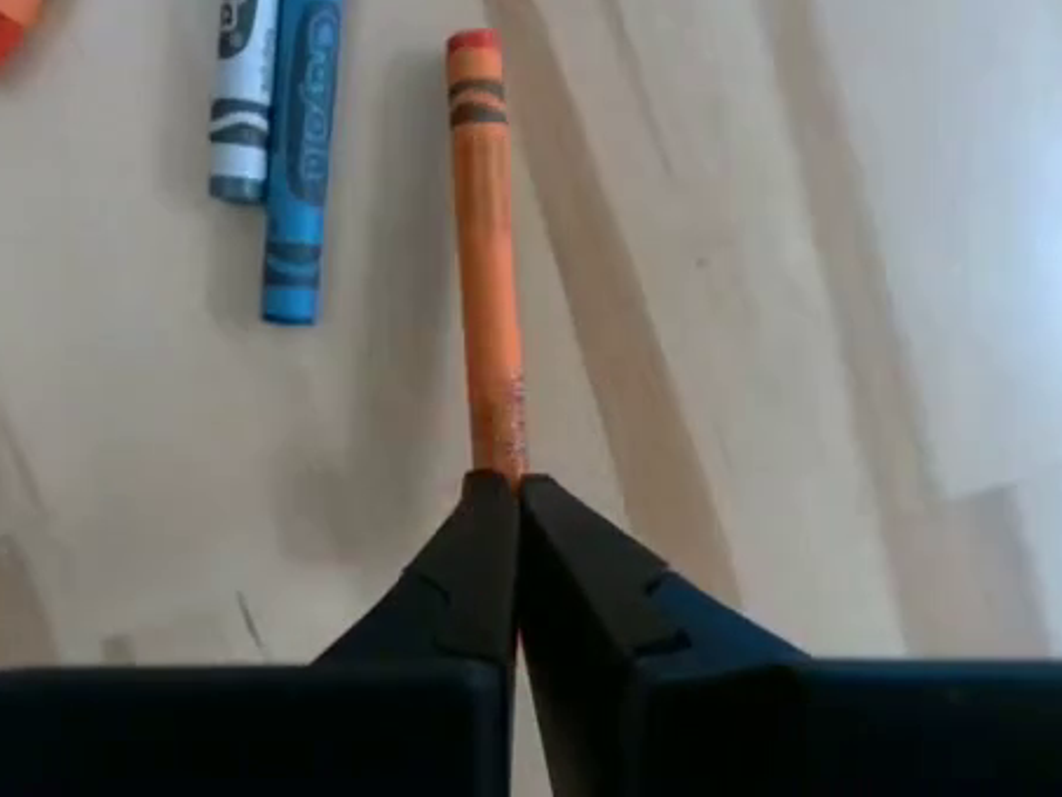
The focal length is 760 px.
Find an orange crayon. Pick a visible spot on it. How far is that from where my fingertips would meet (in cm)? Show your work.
Where the fingertips would meet: at (524, 503), depth ≈ 10.9 cm
Orange crayon: at (484, 259), depth ≈ 10.5 cm
Forward = object depth − fingertip depth = 10.5 − 10.9 = -0.4 cm
Right of the fingertips ≈ -0.6 cm
Down from the fingertips ≈ -3.4 cm
Straight-line distance = √(forward² + right² + down²) = √((-0.4)² + (-0.6)² + (-3.4)²) = 3.5 cm
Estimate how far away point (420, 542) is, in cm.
12.7
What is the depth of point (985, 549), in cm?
13.9
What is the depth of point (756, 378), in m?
0.129
